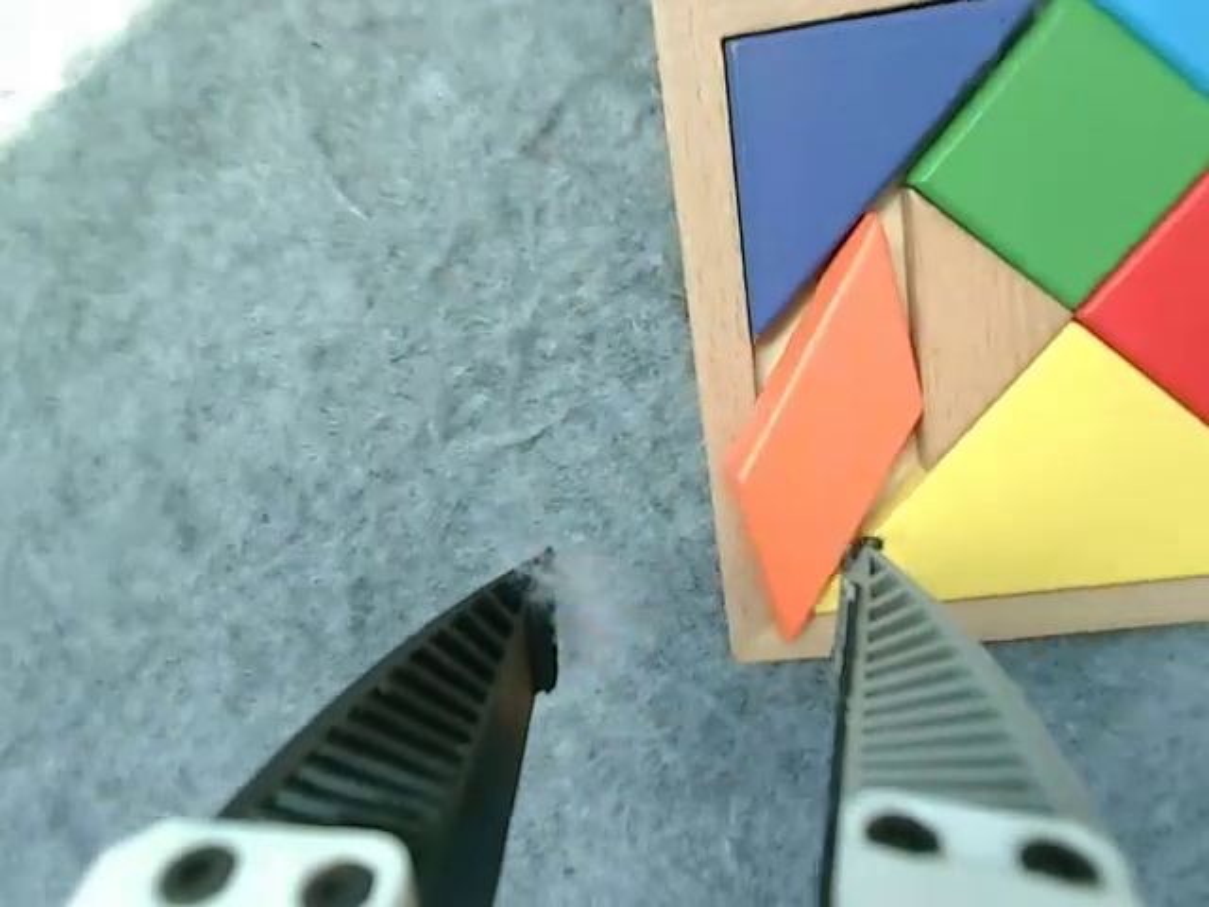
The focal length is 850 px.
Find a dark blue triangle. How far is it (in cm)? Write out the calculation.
Position in the image: (832, 133)
Endpoints: (741, 36), (900, 173)
Size in the image = sqrt((900 - 741)^2 + (173 - 36)^2) = 210 px
True size ≈ 3.3 cm
Distance from the camera = focal length * true size / size in the image = 850 * 3.3 / 210 = 13.4 cm
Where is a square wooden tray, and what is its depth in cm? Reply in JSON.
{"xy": [694, 227], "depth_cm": 14.2}
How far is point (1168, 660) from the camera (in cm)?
16.5
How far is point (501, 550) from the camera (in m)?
0.169
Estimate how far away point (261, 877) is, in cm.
7.1
